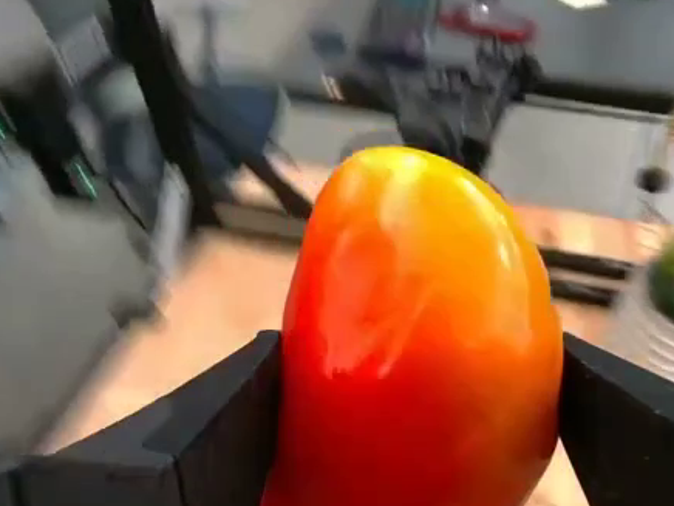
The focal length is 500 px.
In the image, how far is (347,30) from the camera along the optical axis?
1.03 meters

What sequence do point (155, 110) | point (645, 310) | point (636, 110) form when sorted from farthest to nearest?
point (636, 110) > point (155, 110) > point (645, 310)

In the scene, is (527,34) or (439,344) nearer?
(439,344)

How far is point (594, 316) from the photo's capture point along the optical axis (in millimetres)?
623

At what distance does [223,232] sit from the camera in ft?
2.45

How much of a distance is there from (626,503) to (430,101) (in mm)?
420

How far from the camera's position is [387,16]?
3.457ft

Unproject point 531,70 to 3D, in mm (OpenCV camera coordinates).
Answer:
(251, -236, 636)

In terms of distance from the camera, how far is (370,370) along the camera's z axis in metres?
0.08

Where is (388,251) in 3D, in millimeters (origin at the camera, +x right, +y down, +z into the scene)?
(9, 0, 86)

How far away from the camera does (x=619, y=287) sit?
2.108ft

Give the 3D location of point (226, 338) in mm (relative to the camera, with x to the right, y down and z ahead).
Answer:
(-133, 103, 620)

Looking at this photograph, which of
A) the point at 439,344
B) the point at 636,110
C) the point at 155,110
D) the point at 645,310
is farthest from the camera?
the point at 636,110

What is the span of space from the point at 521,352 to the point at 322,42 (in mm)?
1015

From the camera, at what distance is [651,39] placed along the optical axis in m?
0.87

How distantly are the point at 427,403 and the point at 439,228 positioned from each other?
0.097ft

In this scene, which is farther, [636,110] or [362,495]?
[636,110]

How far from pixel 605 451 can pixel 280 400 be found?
0.189ft

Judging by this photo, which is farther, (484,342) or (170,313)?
(170,313)

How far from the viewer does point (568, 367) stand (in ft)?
0.30

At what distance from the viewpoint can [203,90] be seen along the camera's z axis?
61.1 centimetres

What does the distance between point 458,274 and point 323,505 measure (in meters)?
0.05

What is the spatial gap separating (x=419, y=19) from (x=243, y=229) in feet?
1.94
